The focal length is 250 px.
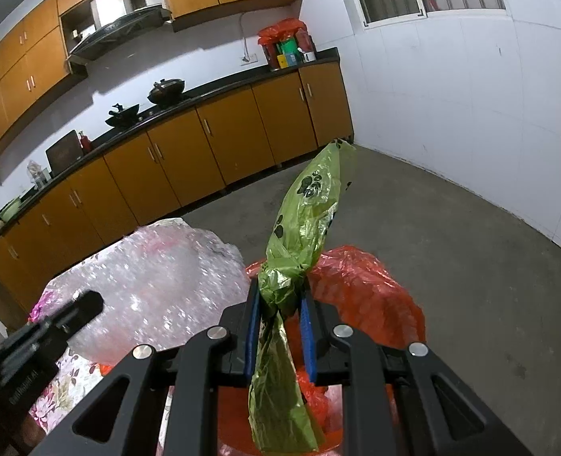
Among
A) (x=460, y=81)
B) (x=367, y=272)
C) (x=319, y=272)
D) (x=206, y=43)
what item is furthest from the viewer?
(x=206, y=43)

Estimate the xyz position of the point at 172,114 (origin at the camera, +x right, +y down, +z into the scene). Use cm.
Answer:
(-73.5, -76.7, 143.4)

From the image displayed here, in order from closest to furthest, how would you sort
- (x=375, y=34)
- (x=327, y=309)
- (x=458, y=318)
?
(x=327, y=309) → (x=458, y=318) → (x=375, y=34)

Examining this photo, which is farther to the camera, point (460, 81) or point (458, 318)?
point (460, 81)

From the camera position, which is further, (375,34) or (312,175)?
(375,34)

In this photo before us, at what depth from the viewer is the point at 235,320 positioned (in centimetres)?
8.7

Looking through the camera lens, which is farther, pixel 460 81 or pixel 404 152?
pixel 404 152

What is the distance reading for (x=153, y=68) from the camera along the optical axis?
1606 millimetres

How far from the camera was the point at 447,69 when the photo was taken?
832 mm

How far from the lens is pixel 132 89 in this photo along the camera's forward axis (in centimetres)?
162.2

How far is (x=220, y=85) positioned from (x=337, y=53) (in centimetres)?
105.8

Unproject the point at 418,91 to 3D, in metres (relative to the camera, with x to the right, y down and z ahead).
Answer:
(0.802, -0.787, 1.098)

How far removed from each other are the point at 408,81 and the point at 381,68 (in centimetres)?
23.9

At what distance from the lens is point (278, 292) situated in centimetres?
10.4

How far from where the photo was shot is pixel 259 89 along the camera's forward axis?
154.5cm

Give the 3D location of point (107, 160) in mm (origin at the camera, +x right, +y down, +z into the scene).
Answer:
(-1223, -473, 1383)

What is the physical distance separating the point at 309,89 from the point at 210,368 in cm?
194.5

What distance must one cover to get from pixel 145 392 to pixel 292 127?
75.02 inches

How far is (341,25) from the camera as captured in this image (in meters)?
1.32

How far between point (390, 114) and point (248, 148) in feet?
3.43

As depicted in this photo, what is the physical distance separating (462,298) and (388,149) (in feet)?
4.24

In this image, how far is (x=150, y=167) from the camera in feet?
5.03

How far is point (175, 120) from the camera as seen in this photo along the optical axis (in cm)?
145.6
